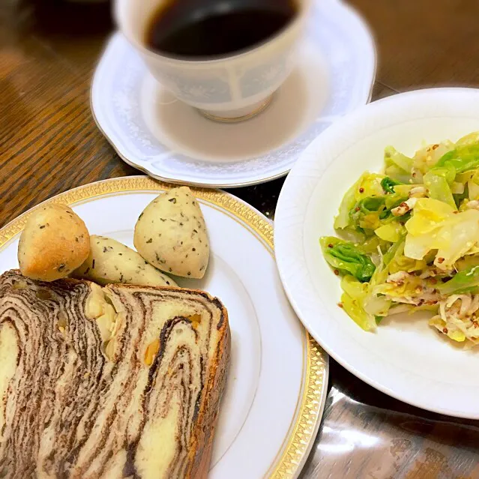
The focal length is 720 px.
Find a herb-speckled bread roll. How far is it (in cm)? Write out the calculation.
Pixel: (118, 265)
Edge pixels: (88, 257), (177, 285)
Span in the image = sqrt((177 - 88)^2 + (285 - 257)^2) = 93 px
True span: about 4.7 cm
Distance from the camera = focal length * true span / span in the image = 720 * 4.7 / 93 = 36.4 cm
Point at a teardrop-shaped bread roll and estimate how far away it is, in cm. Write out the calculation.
Pixel: (174, 234)
Edge pixels: (163, 193), (186, 276)
Span in the image = sqrt((186 - 163)^2 + (276 - 193)^2) = 86 px
True span: about 4.3 cm
Distance from the camera = focal length * true span / span in the image = 720 * 4.3 / 86 = 36.0 cm
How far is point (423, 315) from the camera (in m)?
0.344
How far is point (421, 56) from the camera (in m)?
0.453
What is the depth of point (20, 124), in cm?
46.3
